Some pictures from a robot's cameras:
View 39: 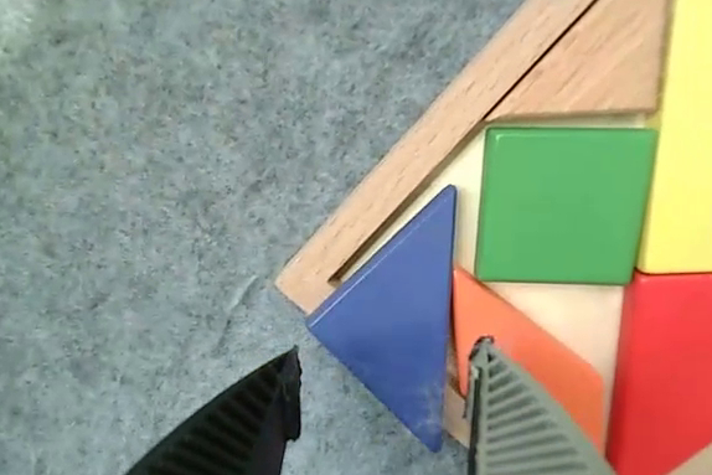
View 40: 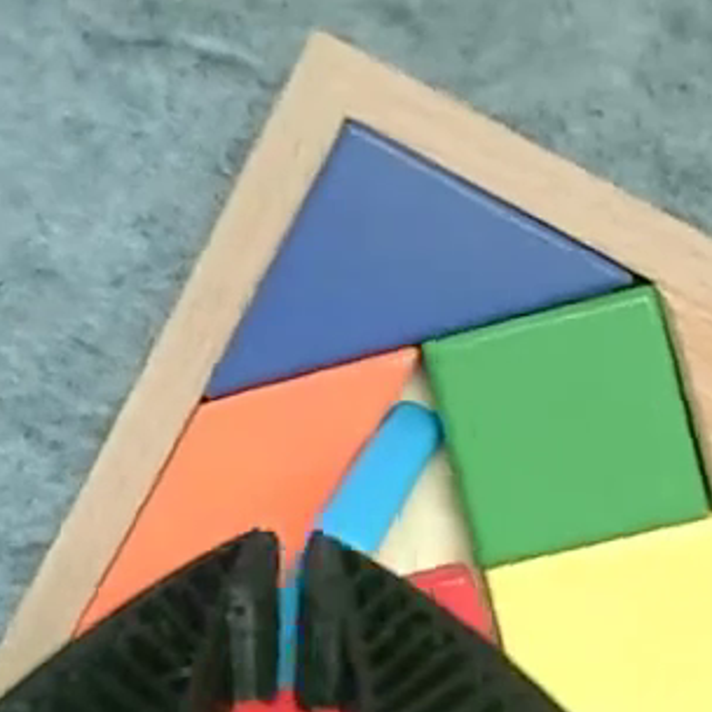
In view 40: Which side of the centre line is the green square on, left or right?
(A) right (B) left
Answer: A
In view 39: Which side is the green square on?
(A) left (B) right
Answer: B
